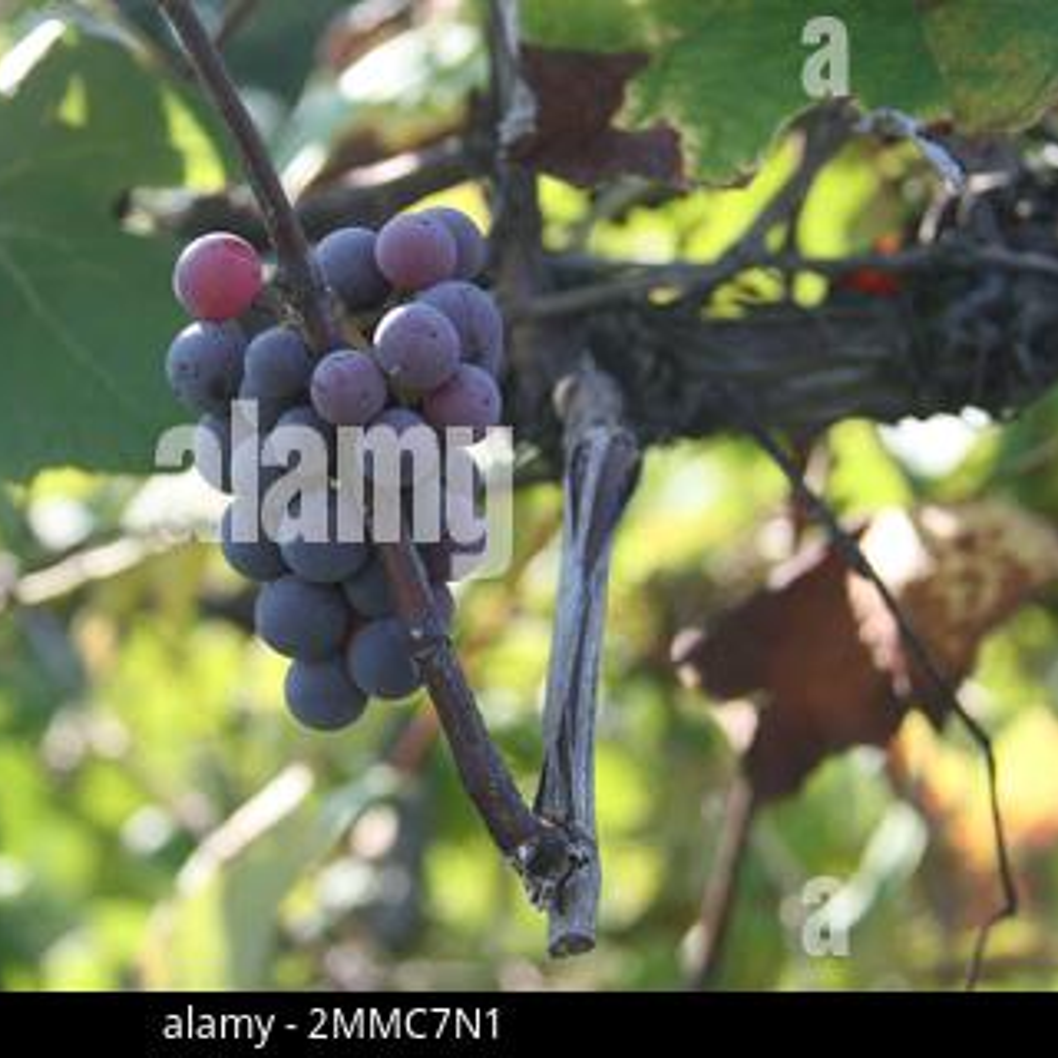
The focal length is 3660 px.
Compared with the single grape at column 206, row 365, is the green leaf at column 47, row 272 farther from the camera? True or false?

True

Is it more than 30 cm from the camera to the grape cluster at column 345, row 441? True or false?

True

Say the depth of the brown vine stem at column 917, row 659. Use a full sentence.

The z-distance from the camera to the brown vine stem at column 917, row 659 is 79.2 cm.

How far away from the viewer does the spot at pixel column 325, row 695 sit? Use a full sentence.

The spot at pixel column 325, row 695 appears at a camera distance of 60.0 cm.

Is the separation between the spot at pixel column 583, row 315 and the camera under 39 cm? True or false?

False

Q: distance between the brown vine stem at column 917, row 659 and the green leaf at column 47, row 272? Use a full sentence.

In the real scene, the brown vine stem at column 917, row 659 and the green leaf at column 47, row 272 are separated by 21.0 cm, point to point.

